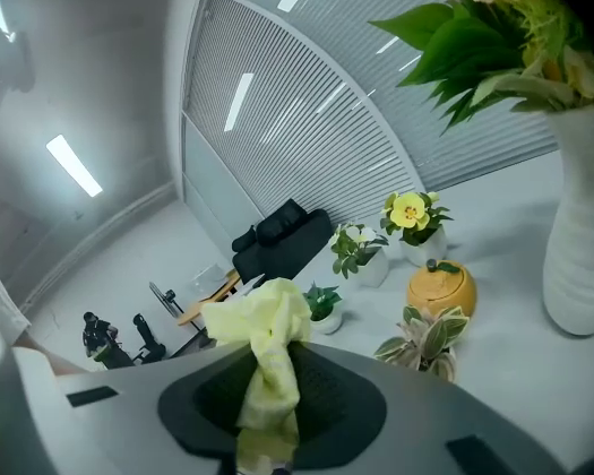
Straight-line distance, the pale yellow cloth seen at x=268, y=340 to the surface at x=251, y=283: 1.28 metres.
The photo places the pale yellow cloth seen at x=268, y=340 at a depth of 0.09 metres.
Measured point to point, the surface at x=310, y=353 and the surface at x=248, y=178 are 1.40 metres apart.
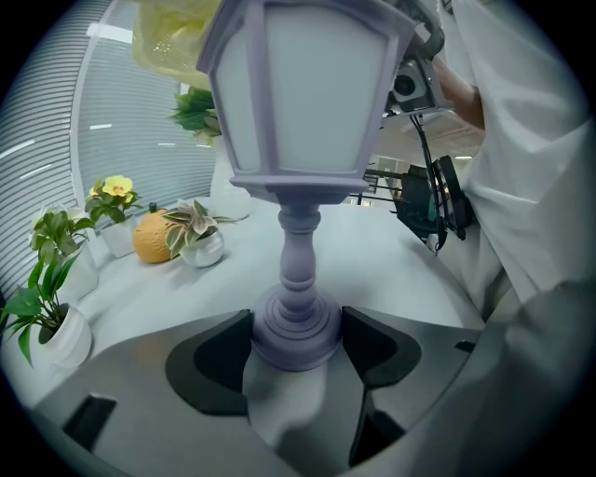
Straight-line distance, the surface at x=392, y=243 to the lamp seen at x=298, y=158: 0.28 metres.
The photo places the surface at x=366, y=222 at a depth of 0.34 metres.
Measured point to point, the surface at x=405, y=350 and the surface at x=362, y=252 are 0.19 metres apart.
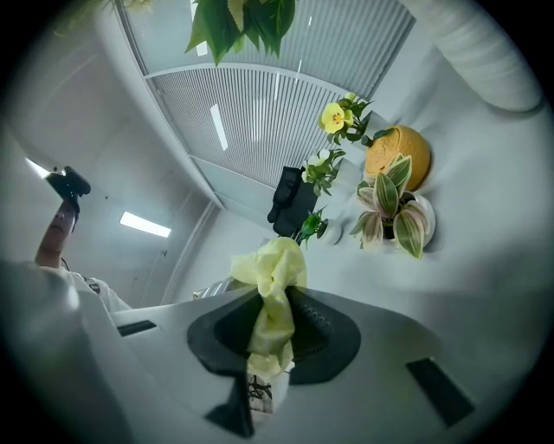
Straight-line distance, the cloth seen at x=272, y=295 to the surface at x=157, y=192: 2.97 metres.
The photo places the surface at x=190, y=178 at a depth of 2.47 metres.
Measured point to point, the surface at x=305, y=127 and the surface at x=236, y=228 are 3.41 metres apart.
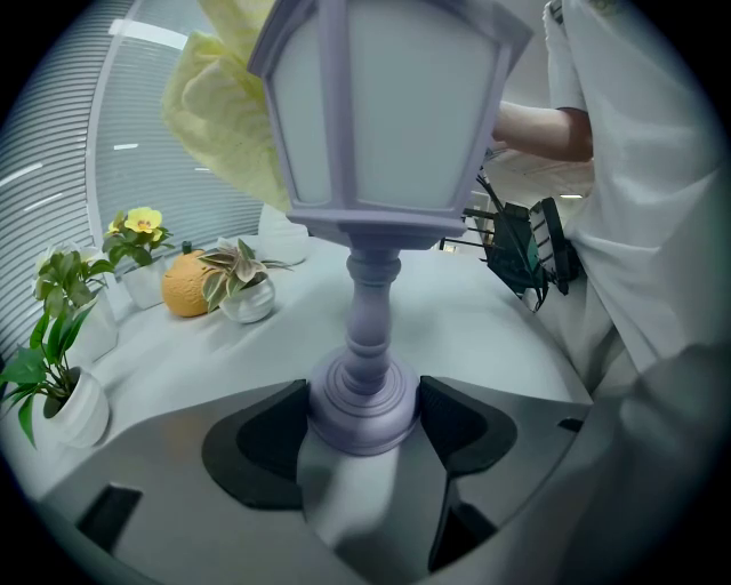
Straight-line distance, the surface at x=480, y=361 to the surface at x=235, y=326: 0.25 metres.
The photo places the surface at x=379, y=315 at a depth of 0.06 metres.
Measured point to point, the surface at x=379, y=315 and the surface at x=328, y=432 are 0.07 metres apart.
